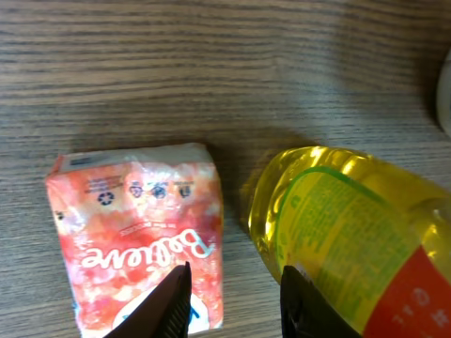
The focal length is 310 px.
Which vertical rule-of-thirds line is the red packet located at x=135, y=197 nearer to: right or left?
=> Left.
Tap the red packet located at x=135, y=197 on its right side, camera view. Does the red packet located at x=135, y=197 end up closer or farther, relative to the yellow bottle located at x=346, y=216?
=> Farther.
